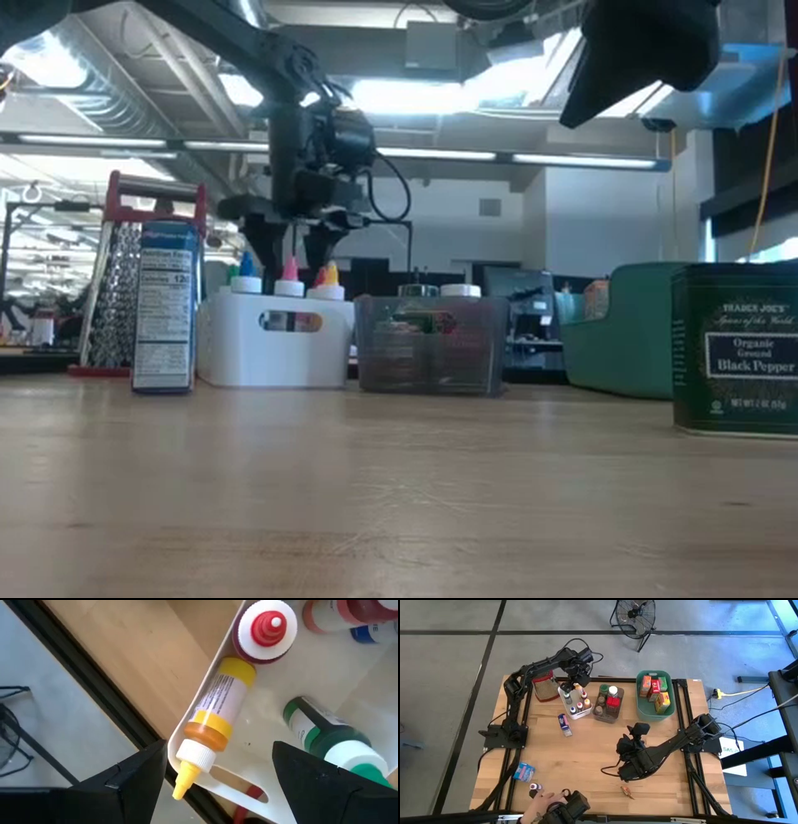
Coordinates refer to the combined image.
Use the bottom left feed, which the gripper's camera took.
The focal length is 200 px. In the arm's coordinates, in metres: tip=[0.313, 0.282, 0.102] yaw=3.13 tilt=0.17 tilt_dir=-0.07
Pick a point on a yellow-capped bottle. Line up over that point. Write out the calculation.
Yellow-capped bottle: at (215, 711)
Going straight down, the gripper lands at: (223, 725)
Offset right in the image ≈ -0.006 m
Offset up in the image ≈ 0.008 m
Image right, in the arm's axes = (cos(yaw), sin(yaw)) = (cos(3.13), sin(3.13)) = (-1.000, 0.012)
Image up, in the arm's axes = (-sin(yaw), cos(yaw)) = (-0.012, -1.000)
Move = offset right × image right + offset up × image up = -0.006 × (-1.000, 0.012) + 0.008 × (-0.012, -1.000) = (0.006, -0.008) m
New position = tip + move = (0.313, 0.282) + (0.006, -0.008) = (0.319, 0.274) m
Length of the move = √(0.006² + (-0.008)²) = 0.010 m
Lined up to begin with (within 0.02 m)? 0.010 < 0.02, so yes
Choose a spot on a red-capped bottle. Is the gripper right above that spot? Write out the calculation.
Red-capped bottle: at (267, 630)
Going straight down, the gripper lands at: (223, 725)
Offset right in the image ≈ 0.019 m
Offset up in the image ≈ 0.059 m
Image right, in the arm's axes = (cos(yaw), sin(yaw)) = (cos(3.13), sin(3.13)) = (-1.000, 0.012)
Image up, in the arm's axes = (-sin(yaw), cos(yaw)) = (-0.012, -1.000)
Move = offset right × image right + offset up × image up = 0.019 × (-1.000, 0.012) + 0.059 × (-0.012, -1.000) = (-0.020, -0.059) m
New position = tip + move = (0.313, 0.282) + (-0.020, -0.059) = (0.293, 0.223) m
Length of the move = √((-0.020)² + (-0.059)²) = 0.062 m
Lined up (within 0.02 m)? 0.062 ≥ 0.02, so no
